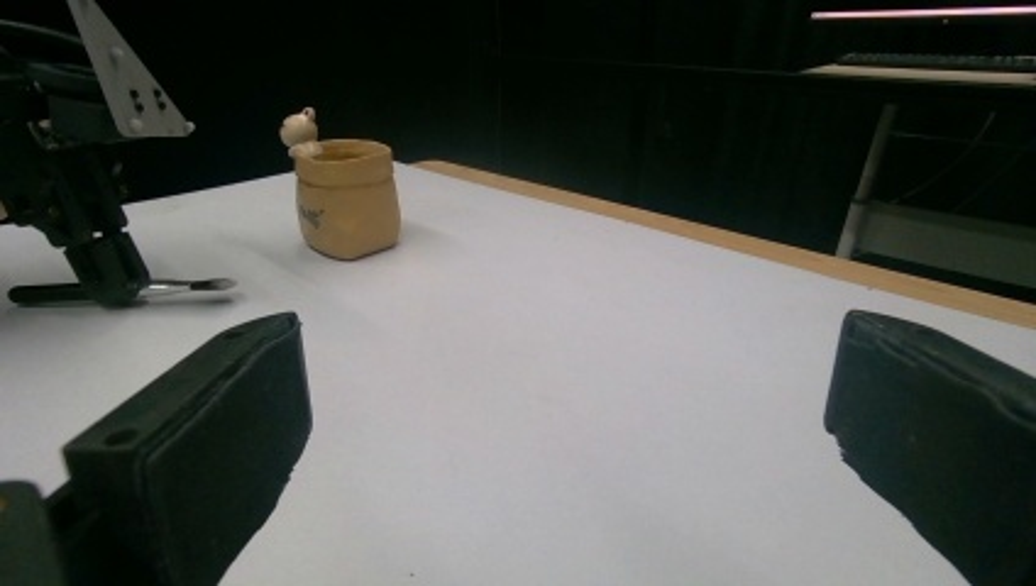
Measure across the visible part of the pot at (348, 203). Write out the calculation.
Actual span ~ 7.3 cm
Opposite edges: (295, 191), (391, 173)
Span in the image = sqrt((391 - 295)**2 + (191 - 173)**2) = 98 px
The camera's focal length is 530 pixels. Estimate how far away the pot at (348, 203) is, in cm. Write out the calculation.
Distance = focal length * actual span / span in the image = 530 * 7.3 / 98 = 39.5 cm
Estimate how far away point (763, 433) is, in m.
0.242
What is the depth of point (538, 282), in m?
0.378
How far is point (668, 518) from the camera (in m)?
0.200
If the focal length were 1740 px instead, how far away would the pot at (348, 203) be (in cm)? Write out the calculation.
Distance = focal length * actual span / span in the image = 1740 * 7.3 / 98 = 129.6 cm
